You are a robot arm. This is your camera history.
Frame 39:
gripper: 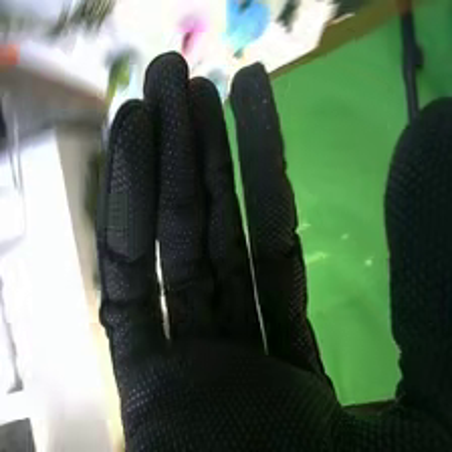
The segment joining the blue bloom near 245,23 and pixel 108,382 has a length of 10.7 ft.
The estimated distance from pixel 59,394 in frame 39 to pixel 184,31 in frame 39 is 11.9 ft.
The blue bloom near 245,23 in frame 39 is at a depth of 0.7 ft.
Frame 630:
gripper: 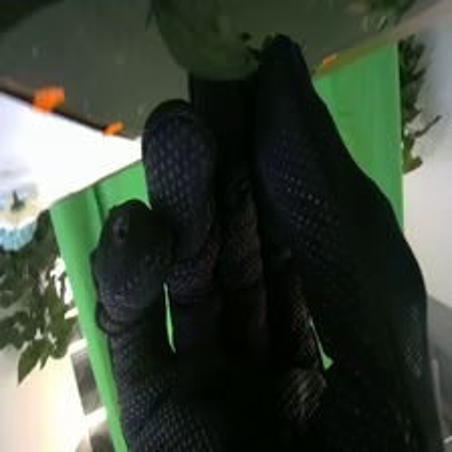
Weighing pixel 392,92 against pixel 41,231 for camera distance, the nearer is pixel 392,92.
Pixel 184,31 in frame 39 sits 0.8 ft from the camera.
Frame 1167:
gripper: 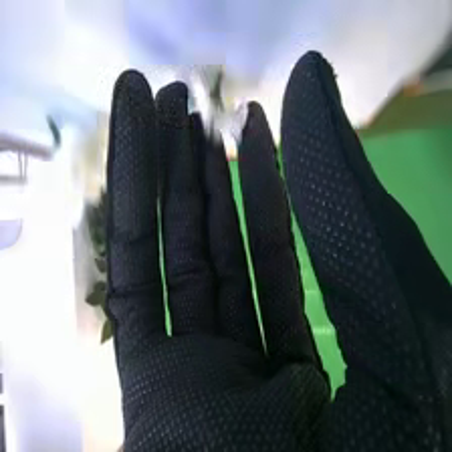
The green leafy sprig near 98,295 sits 9.1 ft from the camera.
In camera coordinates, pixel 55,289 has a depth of 8.7 ft.
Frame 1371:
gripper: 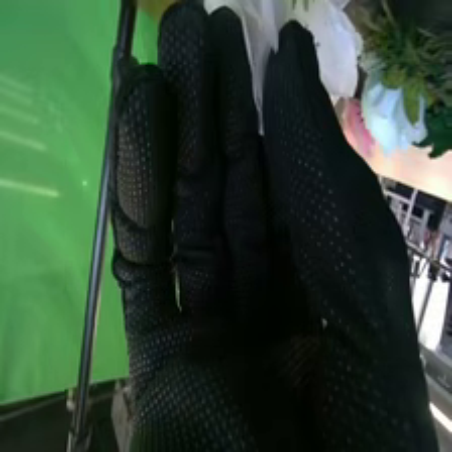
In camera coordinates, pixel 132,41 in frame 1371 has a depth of 1.2 ft.
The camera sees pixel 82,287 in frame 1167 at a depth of 8.7 ft.
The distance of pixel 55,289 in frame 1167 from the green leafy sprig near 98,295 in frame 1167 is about 1.5 ft.
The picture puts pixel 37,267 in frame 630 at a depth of 8.2 ft.
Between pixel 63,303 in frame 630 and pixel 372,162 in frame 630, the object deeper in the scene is pixel 63,303 in frame 630.
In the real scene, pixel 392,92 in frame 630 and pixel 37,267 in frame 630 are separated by 11.0 ft, point to point.
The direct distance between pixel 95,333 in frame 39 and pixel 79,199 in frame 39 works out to 3.1 ft.
